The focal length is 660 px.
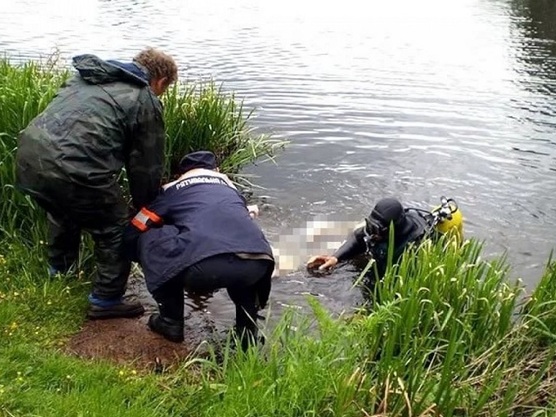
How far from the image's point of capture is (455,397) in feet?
11.6

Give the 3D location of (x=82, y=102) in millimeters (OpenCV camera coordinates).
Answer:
(-1345, -729, 4553)

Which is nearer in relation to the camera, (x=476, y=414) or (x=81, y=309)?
(x=476, y=414)

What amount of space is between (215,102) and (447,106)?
6.47m

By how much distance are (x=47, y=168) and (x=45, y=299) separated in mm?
1121

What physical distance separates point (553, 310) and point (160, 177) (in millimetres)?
2892

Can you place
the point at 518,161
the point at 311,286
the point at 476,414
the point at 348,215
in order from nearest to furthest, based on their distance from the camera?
the point at 476,414 < the point at 311,286 < the point at 348,215 < the point at 518,161

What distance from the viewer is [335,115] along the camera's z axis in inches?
503

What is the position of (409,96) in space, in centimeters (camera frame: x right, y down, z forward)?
(285, -242, 1419)

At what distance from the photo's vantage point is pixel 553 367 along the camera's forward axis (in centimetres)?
404

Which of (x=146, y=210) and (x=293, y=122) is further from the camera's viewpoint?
(x=293, y=122)

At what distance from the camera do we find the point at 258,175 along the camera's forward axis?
952cm

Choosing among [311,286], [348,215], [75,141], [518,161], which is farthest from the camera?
[518,161]

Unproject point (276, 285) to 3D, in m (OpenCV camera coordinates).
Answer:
(-0.01, 0.75, 6.45)

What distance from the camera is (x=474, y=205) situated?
8.80 m

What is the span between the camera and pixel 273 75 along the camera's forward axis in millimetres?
15700

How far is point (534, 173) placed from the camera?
9907 millimetres

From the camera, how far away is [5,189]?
18.8 feet

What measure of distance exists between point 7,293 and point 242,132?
5.06 metres

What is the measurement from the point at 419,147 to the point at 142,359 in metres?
7.45

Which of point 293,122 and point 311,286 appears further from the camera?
point 293,122

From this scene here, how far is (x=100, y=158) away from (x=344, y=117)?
8.62 metres

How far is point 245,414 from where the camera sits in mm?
3578
